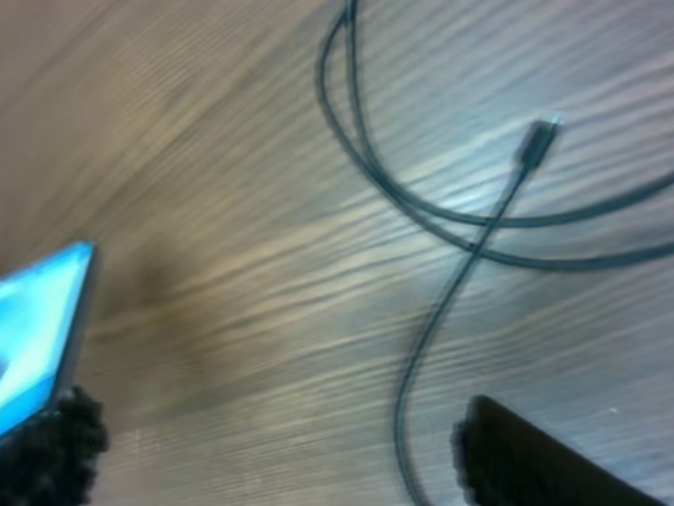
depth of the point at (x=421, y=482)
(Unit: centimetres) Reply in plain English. The camera is 24.6 cm from the point at (x=421, y=482).
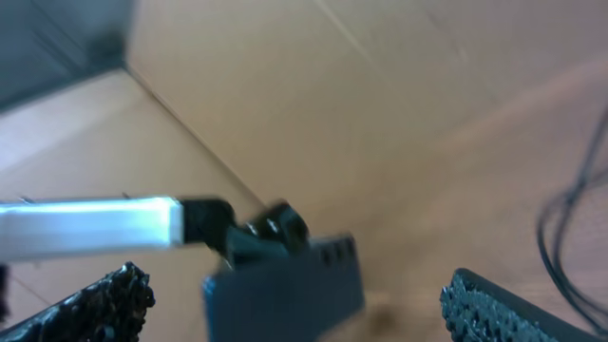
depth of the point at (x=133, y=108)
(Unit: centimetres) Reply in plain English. The camera is 106.1 cm from the point at (x=133, y=108).
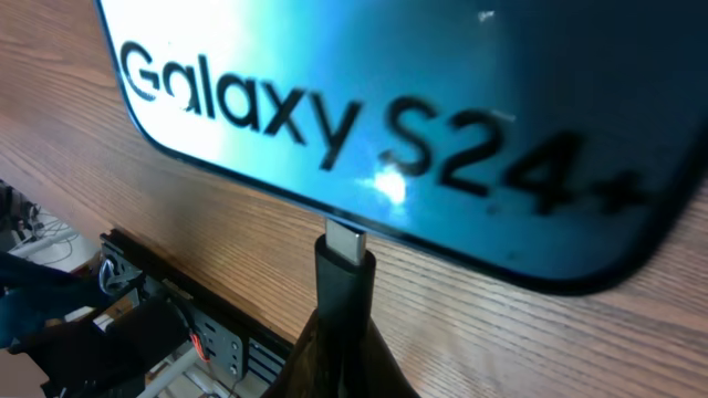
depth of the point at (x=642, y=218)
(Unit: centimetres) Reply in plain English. The camera is 3.1 cm from the point at (x=642, y=218).
